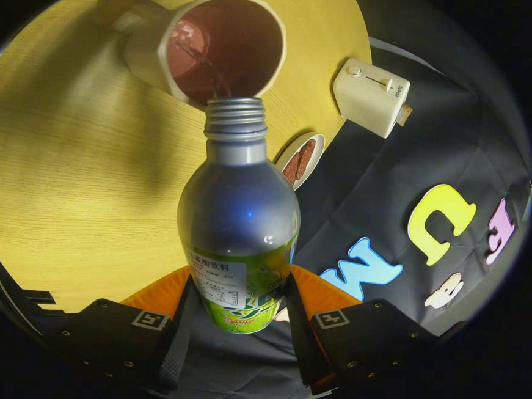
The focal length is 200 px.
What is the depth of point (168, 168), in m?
0.291
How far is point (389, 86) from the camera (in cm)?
30.2
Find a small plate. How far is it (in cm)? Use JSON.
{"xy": [297, 144], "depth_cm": 44.3}
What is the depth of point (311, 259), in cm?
71.9
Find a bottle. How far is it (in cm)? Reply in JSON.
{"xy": [237, 214], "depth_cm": 7.9}
